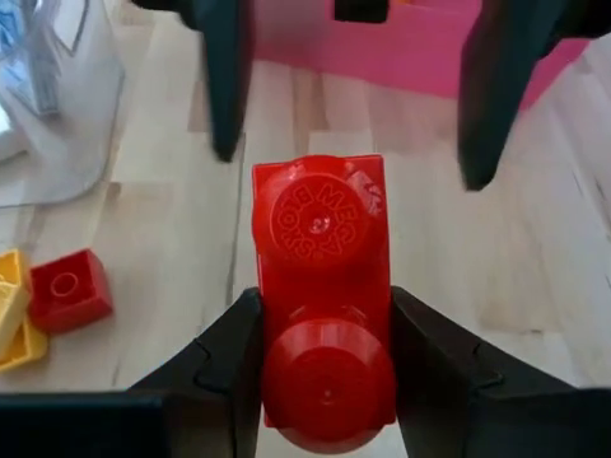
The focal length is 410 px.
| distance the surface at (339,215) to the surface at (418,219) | 190 millimeters |
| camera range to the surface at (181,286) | 226 millimeters |
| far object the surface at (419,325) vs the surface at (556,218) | the surface at (556,218) |
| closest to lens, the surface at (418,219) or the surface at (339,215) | the surface at (339,215) |
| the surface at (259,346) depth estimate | 83 millimeters |
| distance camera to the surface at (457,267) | 237 millimeters |
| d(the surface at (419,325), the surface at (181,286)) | 171 millimeters |
